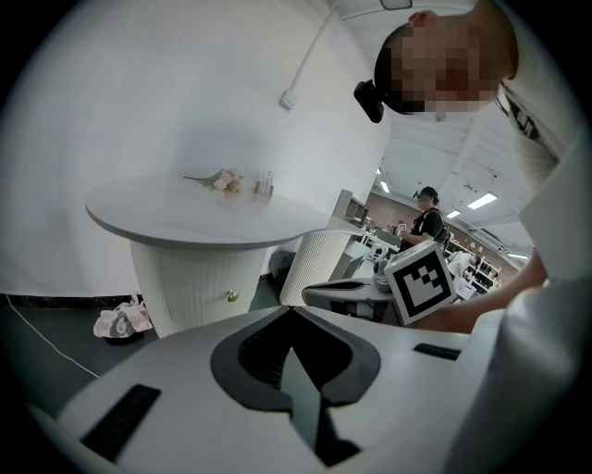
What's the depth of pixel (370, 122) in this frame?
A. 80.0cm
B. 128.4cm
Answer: B
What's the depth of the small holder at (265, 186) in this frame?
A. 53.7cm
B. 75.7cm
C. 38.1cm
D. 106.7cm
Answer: B
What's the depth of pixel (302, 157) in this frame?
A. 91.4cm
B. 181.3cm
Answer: A
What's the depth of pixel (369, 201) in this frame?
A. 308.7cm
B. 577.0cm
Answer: B
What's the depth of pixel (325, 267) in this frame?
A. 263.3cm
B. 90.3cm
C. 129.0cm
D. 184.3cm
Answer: B
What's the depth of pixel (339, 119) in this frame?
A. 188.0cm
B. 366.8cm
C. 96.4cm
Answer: C
